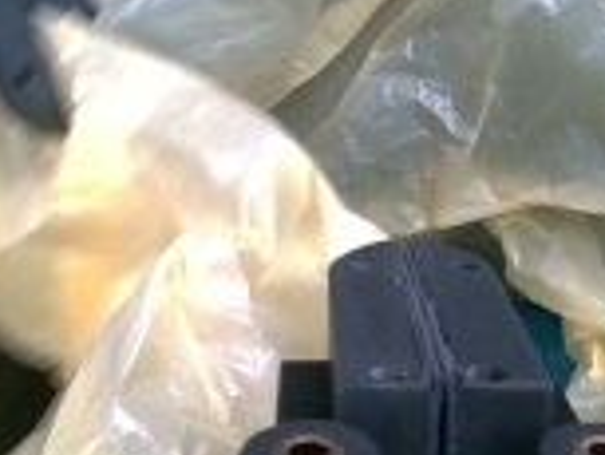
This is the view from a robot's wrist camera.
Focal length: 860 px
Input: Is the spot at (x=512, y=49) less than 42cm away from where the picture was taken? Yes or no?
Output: yes
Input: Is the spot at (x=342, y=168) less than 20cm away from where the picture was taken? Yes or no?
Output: no
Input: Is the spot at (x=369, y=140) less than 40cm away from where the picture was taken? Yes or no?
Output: yes
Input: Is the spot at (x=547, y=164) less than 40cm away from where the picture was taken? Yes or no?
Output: yes
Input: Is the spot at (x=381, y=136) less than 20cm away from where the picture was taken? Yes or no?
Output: no
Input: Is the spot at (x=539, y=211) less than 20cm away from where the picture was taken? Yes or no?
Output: no
